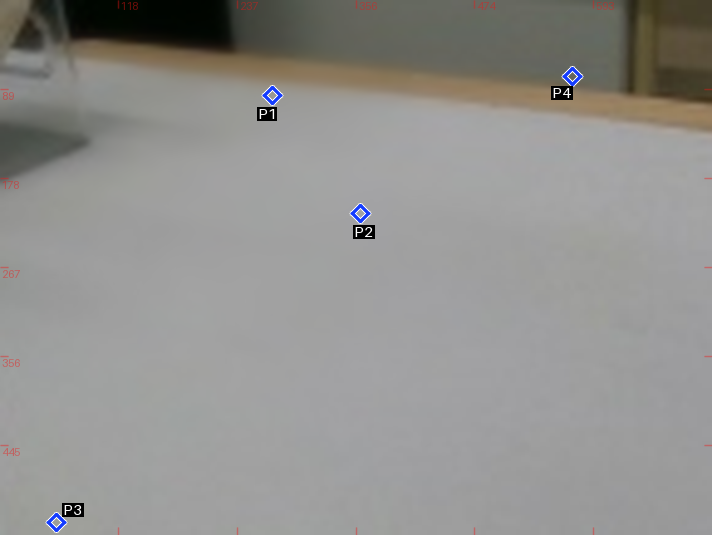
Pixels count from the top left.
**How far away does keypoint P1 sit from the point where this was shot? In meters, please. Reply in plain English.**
In this image, the depth of keypoint P1 is roughly 0.548 metres.

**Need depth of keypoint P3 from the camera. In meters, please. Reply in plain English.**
Keypoint P3 lies at roughly 0.250 metres from the camera.

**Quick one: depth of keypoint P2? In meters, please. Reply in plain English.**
Keypoint P2 is at a depth of 0.401 metres.

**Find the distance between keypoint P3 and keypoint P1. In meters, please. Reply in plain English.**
The straight-line distance between keypoint P3 and keypoint P1 is 0.333 metres.

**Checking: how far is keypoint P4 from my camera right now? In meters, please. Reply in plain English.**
Measured from the camera, keypoint P4 is 1.615 metres away.

